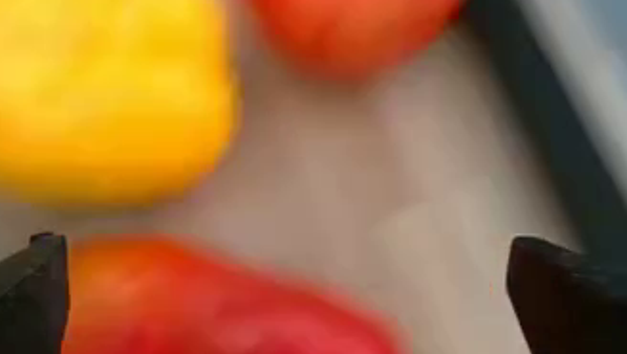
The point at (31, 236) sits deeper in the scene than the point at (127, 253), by 3.9 centimeters.
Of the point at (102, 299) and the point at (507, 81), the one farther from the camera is the point at (507, 81).
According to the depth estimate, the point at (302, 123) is 22.3 centimeters from the camera.
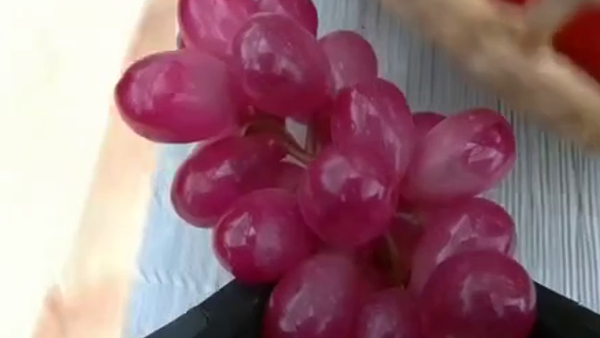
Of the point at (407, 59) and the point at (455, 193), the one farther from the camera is the point at (407, 59).
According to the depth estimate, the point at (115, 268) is 13.8 centimeters from the camera.
